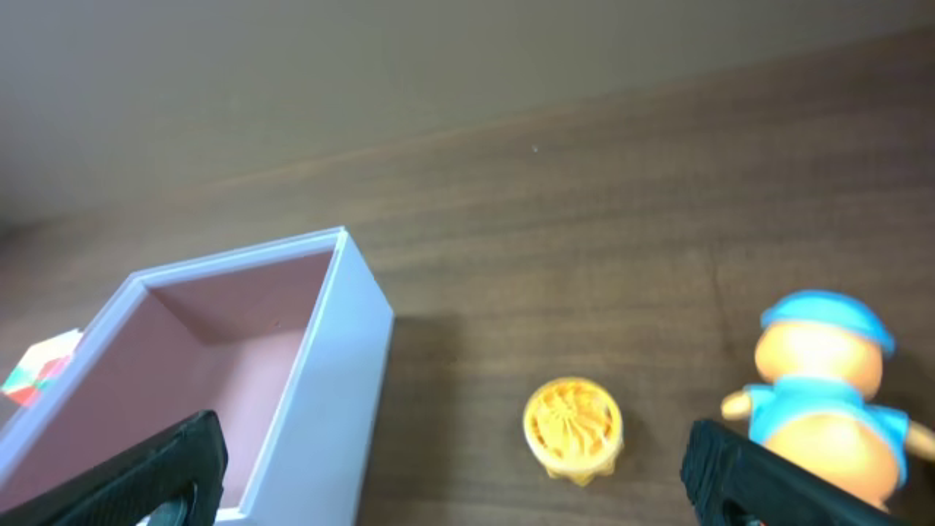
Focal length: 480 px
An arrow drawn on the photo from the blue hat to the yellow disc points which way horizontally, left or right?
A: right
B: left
B: left

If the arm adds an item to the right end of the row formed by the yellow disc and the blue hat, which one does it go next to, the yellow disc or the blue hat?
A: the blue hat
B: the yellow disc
A: the blue hat

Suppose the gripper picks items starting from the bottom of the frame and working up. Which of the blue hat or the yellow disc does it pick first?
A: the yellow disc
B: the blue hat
A: the yellow disc

